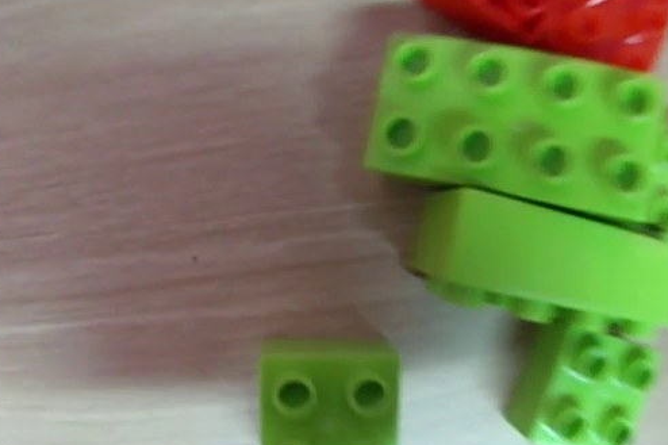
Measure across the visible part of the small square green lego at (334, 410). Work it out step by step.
True size ≈ 3.1 cm
Edges: (258, 410), (399, 410)
Apparent size = 399 − 258 = 141 px
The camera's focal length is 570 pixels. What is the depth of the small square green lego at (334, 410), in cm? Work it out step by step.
Depth = focal length × true size / apparent size = 570 × 3.1 / 141 = 12.5 cm
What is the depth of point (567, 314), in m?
0.12
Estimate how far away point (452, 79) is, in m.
0.12
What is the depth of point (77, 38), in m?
0.13
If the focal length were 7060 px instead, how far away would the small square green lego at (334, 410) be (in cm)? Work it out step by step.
Depth = focal length × true size / apparent size = 7060 × 3.1 / 141 = 155.2 cm
